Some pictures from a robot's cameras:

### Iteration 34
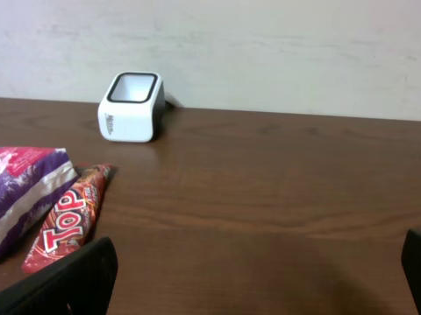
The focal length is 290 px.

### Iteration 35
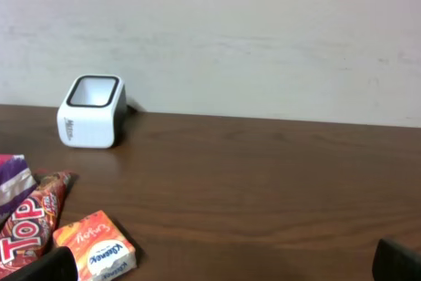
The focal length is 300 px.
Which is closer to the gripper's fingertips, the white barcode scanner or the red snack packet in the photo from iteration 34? The red snack packet
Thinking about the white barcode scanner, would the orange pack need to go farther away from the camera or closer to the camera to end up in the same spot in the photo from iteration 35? Farther
